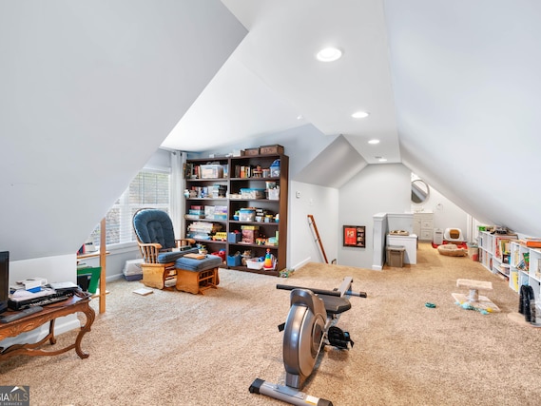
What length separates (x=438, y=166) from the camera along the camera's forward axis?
3.92 m

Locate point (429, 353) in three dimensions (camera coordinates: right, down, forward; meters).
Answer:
(1.33, 1.26, 2.17)

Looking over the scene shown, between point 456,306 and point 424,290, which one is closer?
point 456,306

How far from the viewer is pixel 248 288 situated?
3.77 metres

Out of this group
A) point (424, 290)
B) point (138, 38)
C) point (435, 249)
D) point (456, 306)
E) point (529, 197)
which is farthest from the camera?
point (435, 249)

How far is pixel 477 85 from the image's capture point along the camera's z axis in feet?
4.47

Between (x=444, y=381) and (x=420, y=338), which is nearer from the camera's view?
(x=444, y=381)

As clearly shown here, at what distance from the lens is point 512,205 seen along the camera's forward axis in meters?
2.91

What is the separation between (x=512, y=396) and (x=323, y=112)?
298cm

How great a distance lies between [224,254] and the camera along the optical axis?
498 centimetres

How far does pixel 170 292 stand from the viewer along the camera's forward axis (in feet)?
11.8

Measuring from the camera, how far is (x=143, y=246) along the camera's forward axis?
3726 mm

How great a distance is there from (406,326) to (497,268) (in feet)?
10.6

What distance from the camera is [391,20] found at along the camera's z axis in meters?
1.50

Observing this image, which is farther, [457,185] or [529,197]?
[457,185]

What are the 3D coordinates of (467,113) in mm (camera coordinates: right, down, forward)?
(1318, -597, 1734)

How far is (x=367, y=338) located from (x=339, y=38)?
8.16 feet

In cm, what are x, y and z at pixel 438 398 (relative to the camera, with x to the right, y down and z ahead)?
(108, 126, 167)

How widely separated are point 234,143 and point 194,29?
3700mm

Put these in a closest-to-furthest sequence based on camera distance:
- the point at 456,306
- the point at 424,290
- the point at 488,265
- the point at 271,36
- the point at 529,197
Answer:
the point at 271,36 < the point at 529,197 < the point at 456,306 < the point at 424,290 < the point at 488,265

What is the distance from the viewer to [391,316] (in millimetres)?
2901

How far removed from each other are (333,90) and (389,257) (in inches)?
159

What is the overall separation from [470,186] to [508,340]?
6.29 feet
